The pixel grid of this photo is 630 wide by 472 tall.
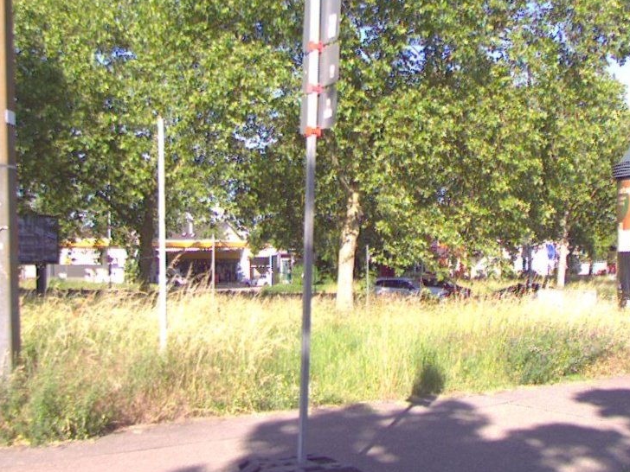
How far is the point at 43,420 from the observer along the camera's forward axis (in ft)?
22.7

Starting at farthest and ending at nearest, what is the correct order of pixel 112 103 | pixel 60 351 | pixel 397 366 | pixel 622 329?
pixel 112 103
pixel 622 329
pixel 397 366
pixel 60 351

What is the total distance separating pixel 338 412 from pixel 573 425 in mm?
2268

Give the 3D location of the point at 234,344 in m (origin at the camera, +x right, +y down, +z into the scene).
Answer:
(-0.85, 1.11, 9.03)

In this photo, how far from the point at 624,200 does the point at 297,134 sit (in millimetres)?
16322

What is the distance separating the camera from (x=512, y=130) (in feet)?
88.0

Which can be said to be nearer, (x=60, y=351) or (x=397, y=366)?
(x=60, y=351)

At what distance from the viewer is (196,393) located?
840 centimetres

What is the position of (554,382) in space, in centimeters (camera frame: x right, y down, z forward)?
(309, 183, 1112)

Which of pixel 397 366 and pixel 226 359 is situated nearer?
pixel 226 359

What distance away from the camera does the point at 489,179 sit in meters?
28.6

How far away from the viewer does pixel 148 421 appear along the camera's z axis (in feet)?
25.3

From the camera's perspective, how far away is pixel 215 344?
9.00 m

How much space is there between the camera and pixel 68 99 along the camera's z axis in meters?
29.0

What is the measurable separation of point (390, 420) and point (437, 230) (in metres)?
18.7

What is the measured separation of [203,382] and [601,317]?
838 cm

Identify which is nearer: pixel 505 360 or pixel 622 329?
pixel 505 360

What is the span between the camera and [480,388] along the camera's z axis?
1051 cm

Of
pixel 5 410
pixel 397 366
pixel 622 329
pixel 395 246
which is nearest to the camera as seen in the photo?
pixel 5 410

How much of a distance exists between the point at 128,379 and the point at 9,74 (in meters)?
2.87

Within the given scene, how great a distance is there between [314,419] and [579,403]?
3276 mm

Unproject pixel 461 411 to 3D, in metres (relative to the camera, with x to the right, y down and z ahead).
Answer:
(1.53, 1.76, 8.94)

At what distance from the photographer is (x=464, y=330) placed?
1287cm
